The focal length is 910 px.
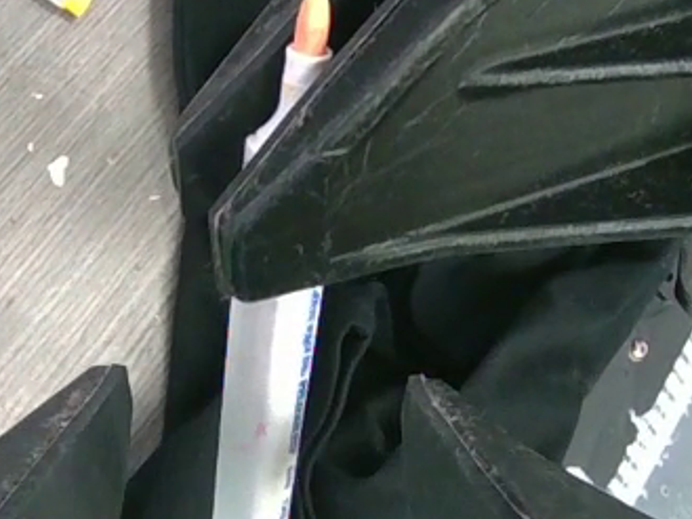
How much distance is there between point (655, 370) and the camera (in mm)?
480

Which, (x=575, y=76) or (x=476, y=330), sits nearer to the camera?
(x=575, y=76)

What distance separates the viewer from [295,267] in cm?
11.0

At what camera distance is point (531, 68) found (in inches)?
4.23

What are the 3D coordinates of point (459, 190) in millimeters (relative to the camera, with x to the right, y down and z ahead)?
(14, -9, 117)

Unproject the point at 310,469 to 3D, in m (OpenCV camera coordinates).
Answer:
(-0.012, 0.070, 0.300)

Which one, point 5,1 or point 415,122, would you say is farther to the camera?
point 5,1

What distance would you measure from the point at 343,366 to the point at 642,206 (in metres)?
0.178

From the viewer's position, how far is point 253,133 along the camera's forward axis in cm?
12.0

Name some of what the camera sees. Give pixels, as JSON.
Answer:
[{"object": "orange-tipped pen", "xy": [257, 471]}]

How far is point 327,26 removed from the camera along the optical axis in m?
0.114

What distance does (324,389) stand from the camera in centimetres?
29.8

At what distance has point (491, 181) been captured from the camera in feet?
0.389

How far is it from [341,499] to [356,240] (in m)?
0.199

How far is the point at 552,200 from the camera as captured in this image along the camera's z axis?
12.5 cm

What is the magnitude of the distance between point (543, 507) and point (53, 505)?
5.0 centimetres

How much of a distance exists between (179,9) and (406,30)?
0.254m

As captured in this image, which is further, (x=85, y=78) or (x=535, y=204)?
(x=85, y=78)
